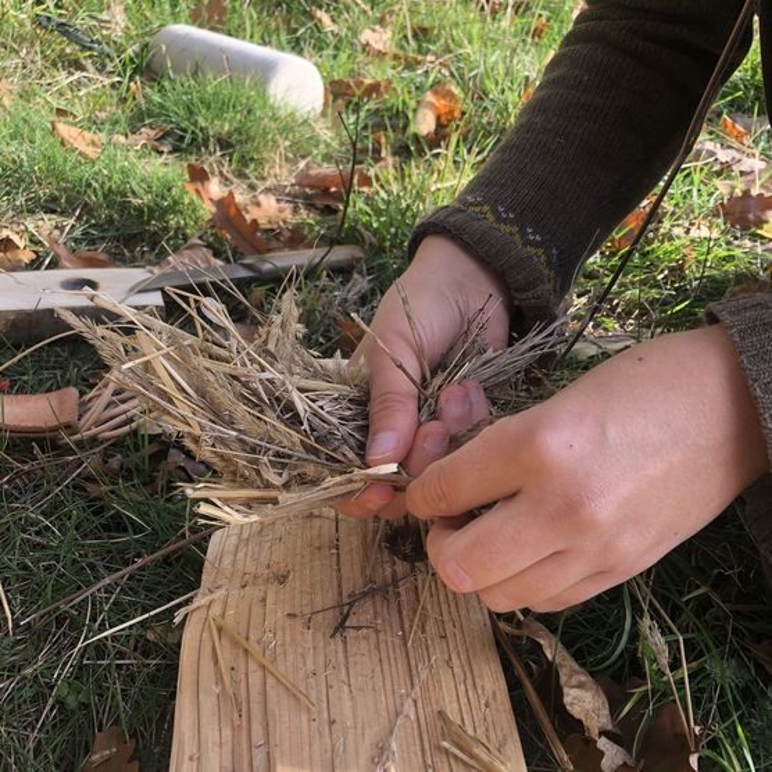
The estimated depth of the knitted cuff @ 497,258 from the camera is 705 mm.
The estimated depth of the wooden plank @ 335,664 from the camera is 585 mm.
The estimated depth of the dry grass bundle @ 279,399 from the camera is 617 mm.
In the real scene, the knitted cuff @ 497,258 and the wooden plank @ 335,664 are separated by 237 mm, point to point.
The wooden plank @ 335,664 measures 143 mm across.
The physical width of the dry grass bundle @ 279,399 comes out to 102 mm.
